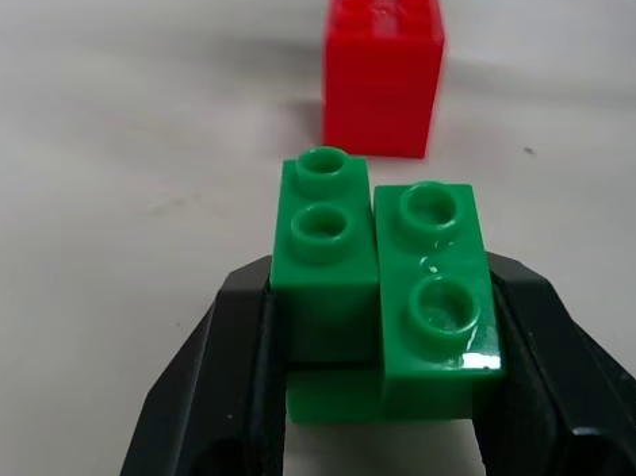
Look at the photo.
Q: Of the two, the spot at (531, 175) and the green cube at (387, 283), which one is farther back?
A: spot at (531, 175)
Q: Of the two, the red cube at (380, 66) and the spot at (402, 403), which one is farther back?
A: red cube at (380, 66)
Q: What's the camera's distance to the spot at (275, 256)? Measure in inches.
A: 3.2
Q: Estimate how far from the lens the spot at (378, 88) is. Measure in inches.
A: 5.9
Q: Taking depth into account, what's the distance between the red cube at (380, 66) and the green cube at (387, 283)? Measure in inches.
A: 3.4
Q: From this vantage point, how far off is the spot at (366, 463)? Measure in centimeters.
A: 8.9
